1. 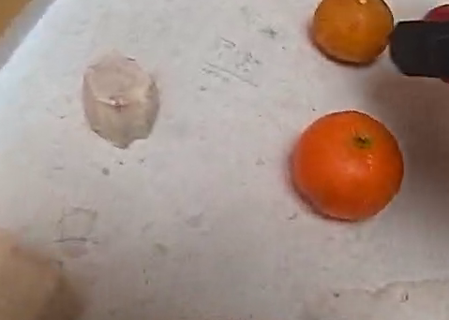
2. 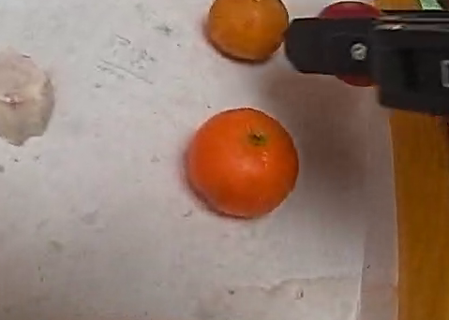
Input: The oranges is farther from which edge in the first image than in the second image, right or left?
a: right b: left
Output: b
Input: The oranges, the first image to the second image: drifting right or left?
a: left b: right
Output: a
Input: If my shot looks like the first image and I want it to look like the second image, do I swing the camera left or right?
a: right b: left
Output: a
